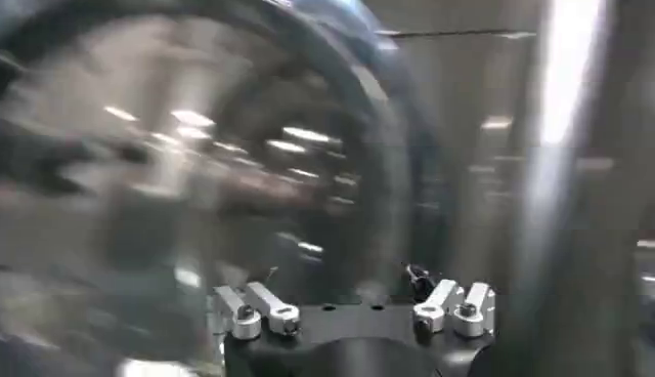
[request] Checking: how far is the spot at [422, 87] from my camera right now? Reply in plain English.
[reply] Roughly 504 mm from the viewpoint.
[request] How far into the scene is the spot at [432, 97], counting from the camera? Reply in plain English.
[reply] Roughly 496 mm from the viewpoint.
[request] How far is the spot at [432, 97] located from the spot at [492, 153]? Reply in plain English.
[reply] Around 117 mm.
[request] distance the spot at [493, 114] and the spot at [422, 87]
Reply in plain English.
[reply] Around 108 mm, point to point.
